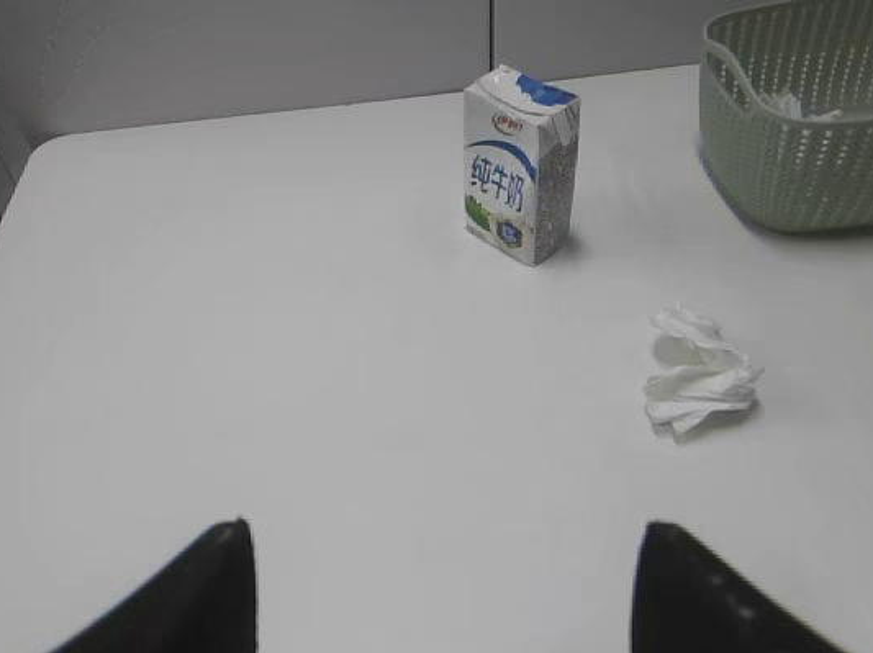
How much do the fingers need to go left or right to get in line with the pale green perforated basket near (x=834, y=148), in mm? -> 227 mm right
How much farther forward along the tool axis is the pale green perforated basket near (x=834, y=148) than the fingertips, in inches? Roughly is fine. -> 15 in
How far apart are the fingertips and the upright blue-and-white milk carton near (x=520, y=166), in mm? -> 380 mm
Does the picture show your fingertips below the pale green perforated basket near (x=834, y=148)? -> yes
